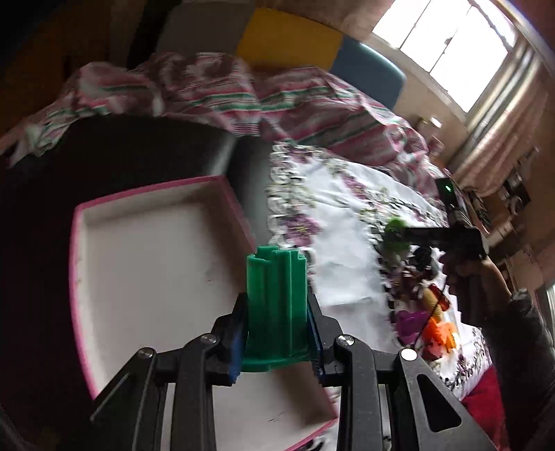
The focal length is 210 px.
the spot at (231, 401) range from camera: 6.0 in
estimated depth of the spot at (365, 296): 10.8 in
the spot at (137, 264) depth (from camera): 7.5 in
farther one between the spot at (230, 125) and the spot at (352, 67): the spot at (352, 67)
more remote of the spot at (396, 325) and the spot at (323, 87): the spot at (323, 87)
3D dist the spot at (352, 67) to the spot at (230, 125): 25.8 in
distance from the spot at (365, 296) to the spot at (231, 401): 8.6 in
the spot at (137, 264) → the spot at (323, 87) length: 28.2 in
